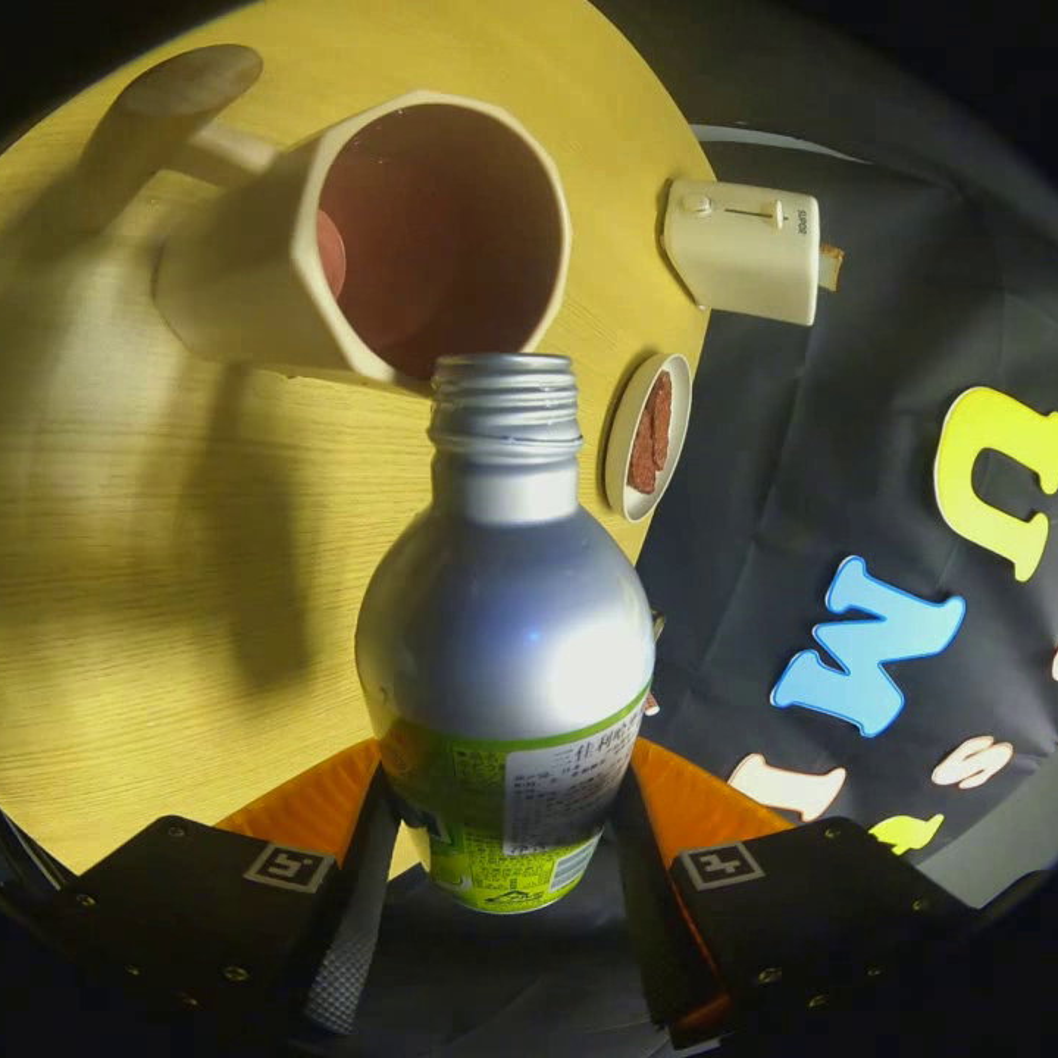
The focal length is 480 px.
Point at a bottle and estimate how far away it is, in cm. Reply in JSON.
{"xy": [503, 622], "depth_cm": 7.8}
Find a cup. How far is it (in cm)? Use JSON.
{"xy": [306, 237], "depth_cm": 8.7}
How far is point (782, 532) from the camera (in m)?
0.71
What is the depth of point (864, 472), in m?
0.62
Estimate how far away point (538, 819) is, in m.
0.09
